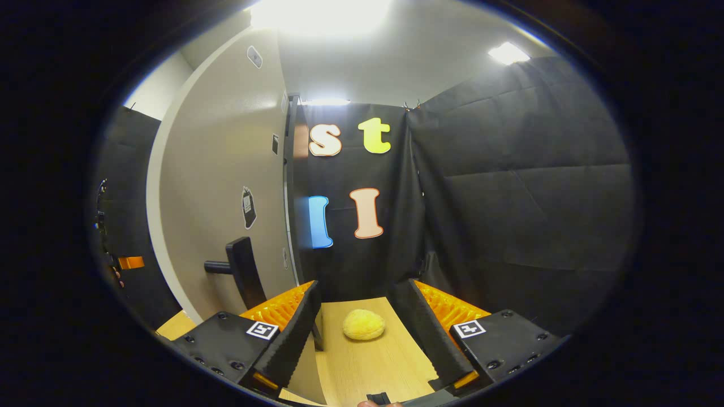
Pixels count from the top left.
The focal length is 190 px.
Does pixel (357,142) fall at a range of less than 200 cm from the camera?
Yes
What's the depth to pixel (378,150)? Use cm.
102 cm
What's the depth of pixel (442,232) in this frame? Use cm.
84 cm
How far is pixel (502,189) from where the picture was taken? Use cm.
53 cm
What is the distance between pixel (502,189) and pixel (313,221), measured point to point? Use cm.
86 cm
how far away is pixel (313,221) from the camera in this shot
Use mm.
869 mm
